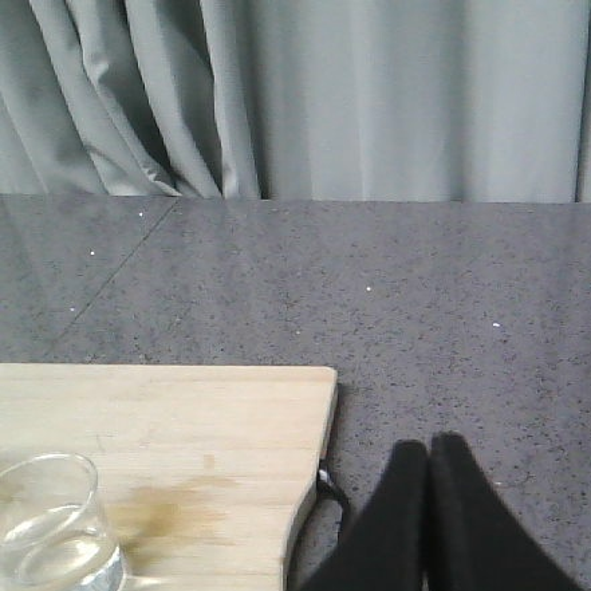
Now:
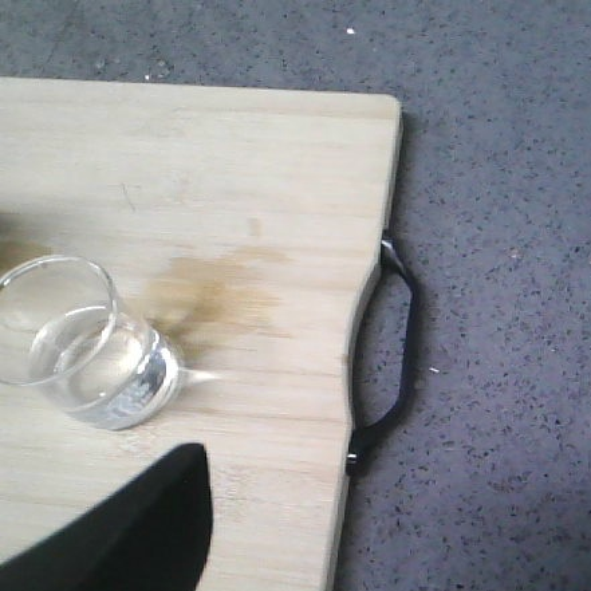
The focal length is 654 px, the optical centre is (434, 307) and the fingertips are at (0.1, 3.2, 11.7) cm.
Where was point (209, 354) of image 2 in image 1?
[157, 562]
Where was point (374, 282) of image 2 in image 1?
[311, 501]
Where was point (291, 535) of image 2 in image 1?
out of view
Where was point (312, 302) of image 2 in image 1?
[255, 515]
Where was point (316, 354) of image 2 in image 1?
[256, 557]
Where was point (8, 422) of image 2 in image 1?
out of view
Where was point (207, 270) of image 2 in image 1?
[163, 495]
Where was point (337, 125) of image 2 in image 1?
[285, 387]
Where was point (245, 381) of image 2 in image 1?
[188, 583]
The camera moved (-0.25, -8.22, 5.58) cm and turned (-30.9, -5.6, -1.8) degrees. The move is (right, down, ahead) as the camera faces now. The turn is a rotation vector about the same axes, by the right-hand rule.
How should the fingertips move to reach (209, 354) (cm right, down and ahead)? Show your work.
In image 1: (157, 562)
Lens distortion: small
Without the rotation = (157, 562) rotated by (30.9, 5.6, 1.8) degrees = (241, 187)
Disparity in y = 187 - 354 = -167 px
Pixels from centre = 187 - 307 = -120 px
Depth = (focal length × move down - pixels from centre × move ahead) / disparity = (654 × (-8.22) - (-120) × 5.58) / (-167) = (-5375.88 - (-669.6)) / (-167) = -4706.28 / (-167) = 28.2 cm
Right of the camera = (x - centre x) × depth / focal length = (209 - 434) × 28.2 / 654 = -9.7 cm
Down from the camera = (y - centre y) × depth / focal length = (354 - 307) × 28.2 / 654 = 2.0 cm
From the fingertips = (right, down, depth) - fingertips = (-9.7, 2.0, 28.2) - (0.1, 3.2, 11.7) = (-9.8, -1.2, 16.5) cm
Between the fingers? no
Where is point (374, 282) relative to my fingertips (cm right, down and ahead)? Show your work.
In image 1: (311, 501)
Lens distortion: small
Without the rotation = (311, 501) rotated by (30.9, 5.6, 1.8) degrees = (378, 136)
Disparity in y = 136 - 282 = -146 px
Pixels from centre = 136 - 307 = -171 px
Depth = (focal length × move down - pixels from centre × move ahead) / disparity = (654 × (-8.22) - (-171) × 5.58) / (-146) = (-5375.88 - (-954.18)) / (-146) = -4421.7 / (-146) = 30.3 cm
Right of the camera = (x - centre x) × depth / focal length = (374 - 434) × 30.3 / 654 = -2.8 cm
Down from the camera = (y - centre y) × depth / focal length = (282 - 307) × 30.3 / 654 = -1.2 cm
From the fingertips = (right, down, depth) - fingertips = (-2.8, -1.2, 30.3) - (0.1, 3.2, 11.7) = (-2.9, -4.4, 18.6) cm
Between the fingers? no
